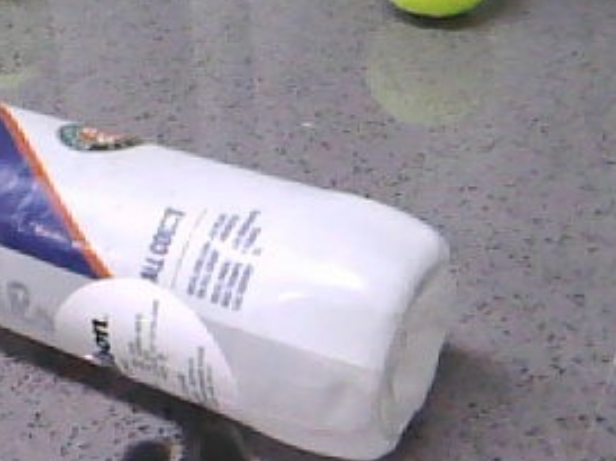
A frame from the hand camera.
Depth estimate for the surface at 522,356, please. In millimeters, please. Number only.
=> 381
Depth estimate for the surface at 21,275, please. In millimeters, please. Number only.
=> 327
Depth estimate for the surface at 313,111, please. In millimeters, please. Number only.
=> 519
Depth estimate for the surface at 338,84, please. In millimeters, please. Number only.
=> 540
